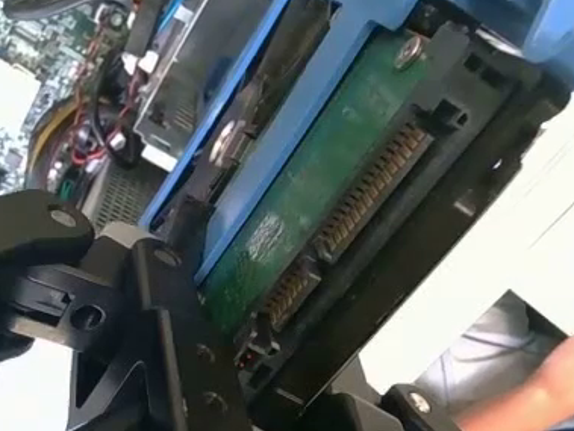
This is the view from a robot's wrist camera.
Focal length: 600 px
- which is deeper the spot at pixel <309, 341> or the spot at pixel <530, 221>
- The spot at pixel <530, 221>.
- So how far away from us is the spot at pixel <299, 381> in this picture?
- 11.0 cm.
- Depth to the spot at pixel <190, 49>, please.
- 28.9 cm.
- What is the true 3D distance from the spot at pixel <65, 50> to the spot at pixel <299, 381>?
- 35.9 cm.
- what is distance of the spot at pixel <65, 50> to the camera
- 40.2 cm.
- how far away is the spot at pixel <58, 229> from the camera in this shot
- 10.1 cm.
